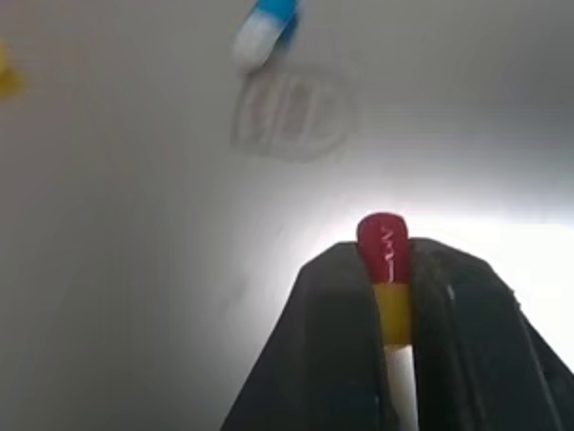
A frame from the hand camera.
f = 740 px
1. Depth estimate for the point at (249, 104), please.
14.5 cm
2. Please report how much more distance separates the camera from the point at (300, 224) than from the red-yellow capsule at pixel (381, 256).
2.8 cm
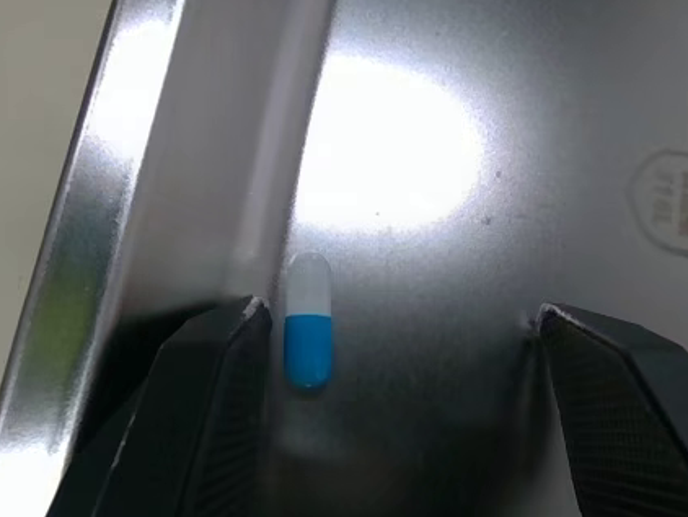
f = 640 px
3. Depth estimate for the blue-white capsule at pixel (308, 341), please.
10.1 cm
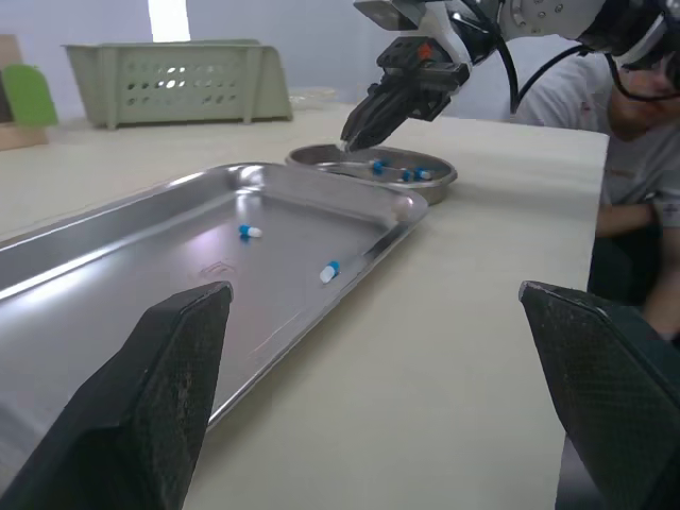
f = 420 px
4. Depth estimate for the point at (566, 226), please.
34.9 cm
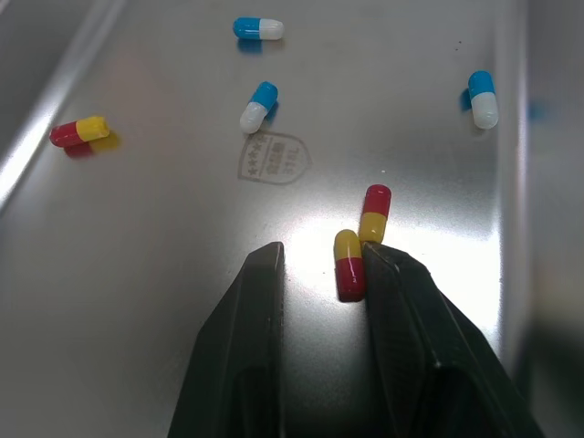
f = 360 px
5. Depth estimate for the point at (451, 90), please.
12.7 cm
